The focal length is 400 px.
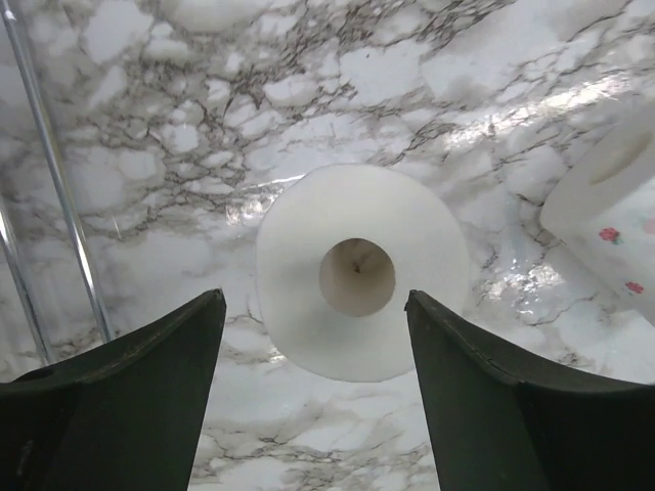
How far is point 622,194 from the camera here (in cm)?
19.6

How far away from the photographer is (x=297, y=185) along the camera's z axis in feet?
0.623

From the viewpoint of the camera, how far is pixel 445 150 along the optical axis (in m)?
0.291

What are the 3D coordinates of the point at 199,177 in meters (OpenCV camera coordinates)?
(-0.103, -0.057, 0.314)

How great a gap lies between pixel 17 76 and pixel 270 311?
302 millimetres

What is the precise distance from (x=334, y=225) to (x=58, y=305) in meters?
0.288

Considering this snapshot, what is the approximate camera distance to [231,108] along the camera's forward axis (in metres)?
0.303

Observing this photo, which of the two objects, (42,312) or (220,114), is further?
(42,312)

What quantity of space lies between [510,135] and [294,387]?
25.5 centimetres

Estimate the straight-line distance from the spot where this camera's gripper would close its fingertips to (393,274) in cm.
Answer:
6.4

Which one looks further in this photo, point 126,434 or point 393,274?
point 393,274

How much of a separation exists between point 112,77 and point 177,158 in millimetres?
81

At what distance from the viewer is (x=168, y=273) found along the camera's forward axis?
0.328m

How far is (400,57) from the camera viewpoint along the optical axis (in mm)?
285

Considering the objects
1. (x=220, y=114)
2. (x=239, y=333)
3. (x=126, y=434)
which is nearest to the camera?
(x=126, y=434)

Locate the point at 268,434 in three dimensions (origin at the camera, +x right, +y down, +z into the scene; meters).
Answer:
(-0.052, 0.156, 0.338)

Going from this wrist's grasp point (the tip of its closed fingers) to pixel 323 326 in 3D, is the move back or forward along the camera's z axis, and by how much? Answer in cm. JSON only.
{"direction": "forward", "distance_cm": 4.9}

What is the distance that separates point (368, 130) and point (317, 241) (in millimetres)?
137

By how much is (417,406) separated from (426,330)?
0.222 meters

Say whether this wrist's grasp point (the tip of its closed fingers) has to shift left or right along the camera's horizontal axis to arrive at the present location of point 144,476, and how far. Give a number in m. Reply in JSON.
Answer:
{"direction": "left", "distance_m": 0.035}

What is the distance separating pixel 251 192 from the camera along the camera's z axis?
31.1 cm

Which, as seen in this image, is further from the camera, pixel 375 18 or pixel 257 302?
pixel 257 302

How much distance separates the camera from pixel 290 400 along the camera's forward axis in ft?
1.088

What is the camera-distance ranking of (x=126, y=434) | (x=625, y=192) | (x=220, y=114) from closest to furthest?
1. (x=126, y=434)
2. (x=625, y=192)
3. (x=220, y=114)

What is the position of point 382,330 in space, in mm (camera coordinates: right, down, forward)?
(25, 39, 196)

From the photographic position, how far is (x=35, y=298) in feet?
1.095

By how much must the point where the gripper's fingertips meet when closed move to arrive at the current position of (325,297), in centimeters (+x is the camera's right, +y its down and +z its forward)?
(0.4, 0.4, 4.9)
